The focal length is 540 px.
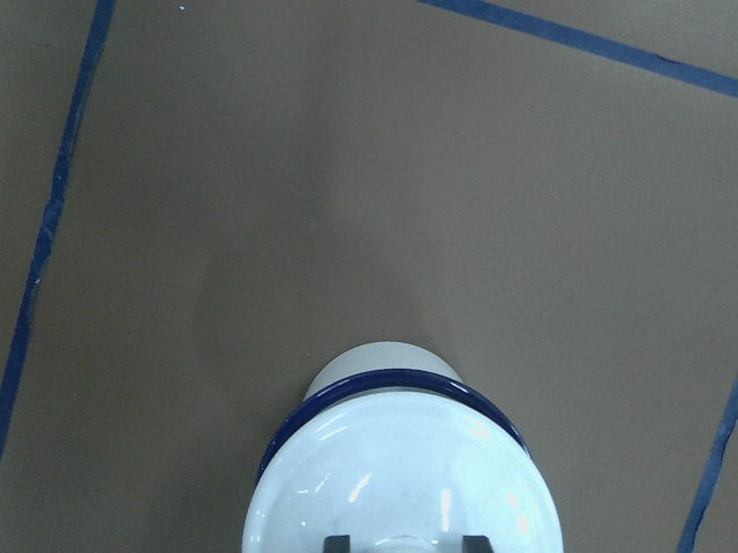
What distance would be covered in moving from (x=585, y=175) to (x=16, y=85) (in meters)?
0.314

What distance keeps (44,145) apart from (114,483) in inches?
7.53

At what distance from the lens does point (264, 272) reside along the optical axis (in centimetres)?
29.5

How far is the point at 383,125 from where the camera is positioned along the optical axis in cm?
29.2

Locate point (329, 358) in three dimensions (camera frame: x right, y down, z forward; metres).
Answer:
(-0.022, 0.044, 0.298)

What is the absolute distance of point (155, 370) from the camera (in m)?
0.297

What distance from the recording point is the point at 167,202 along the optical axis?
292 mm

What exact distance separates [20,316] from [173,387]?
0.093 metres

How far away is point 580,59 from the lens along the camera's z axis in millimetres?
290

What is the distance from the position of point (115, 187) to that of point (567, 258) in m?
0.251

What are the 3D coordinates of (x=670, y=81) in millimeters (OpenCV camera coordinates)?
(163, -108, 290)

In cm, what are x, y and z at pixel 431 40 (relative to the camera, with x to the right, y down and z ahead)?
(3.4, -12.9, 28.9)

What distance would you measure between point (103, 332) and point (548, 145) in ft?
0.869

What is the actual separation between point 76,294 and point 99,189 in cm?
5.9

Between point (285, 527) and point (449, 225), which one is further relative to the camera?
point (449, 225)

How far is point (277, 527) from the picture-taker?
17.3 cm

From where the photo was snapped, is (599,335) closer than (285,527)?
No

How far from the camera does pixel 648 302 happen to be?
29.8 centimetres

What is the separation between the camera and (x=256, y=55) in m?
0.289

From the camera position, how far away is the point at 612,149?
292 millimetres
